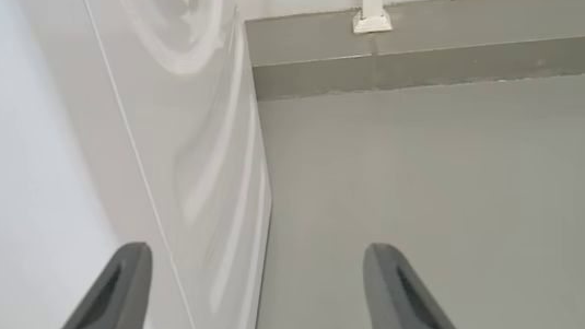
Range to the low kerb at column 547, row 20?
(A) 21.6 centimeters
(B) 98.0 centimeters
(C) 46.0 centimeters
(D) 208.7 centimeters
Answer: B
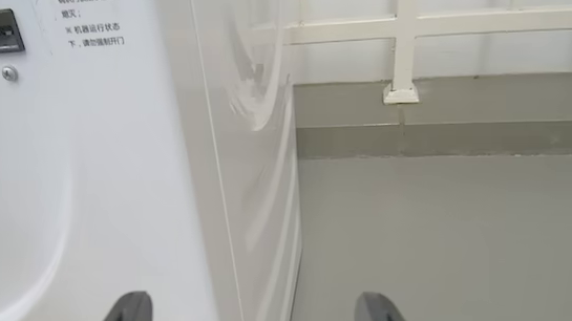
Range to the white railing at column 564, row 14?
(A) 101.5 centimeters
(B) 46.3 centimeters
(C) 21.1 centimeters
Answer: A
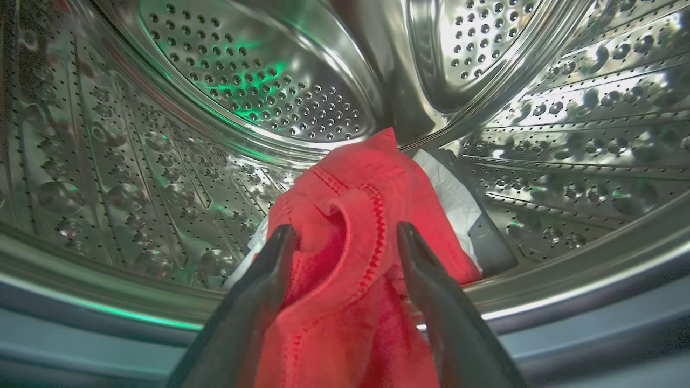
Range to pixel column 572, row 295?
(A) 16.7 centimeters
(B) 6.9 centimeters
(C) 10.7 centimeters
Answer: C
